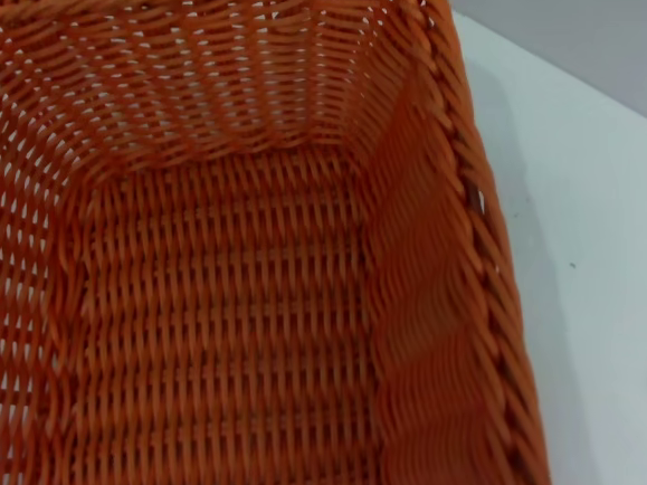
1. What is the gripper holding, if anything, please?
Nothing that can be seen.
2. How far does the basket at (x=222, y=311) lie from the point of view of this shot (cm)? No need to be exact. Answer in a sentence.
The distance between the lens and the basket at (x=222, y=311) is 29 centimetres.
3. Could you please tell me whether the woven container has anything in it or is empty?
The part of it in view looks empty.
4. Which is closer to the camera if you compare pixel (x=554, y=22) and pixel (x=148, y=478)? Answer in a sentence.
The nearer to the camera, of pixel (x=554, y=22) and pixel (x=148, y=478), is pixel (x=148, y=478).
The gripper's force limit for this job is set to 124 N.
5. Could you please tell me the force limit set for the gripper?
124 N
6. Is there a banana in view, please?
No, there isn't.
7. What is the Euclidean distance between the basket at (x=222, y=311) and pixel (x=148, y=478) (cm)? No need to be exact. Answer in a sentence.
The distance separating the basket at (x=222, y=311) and pixel (x=148, y=478) is roughly 7 centimetres.
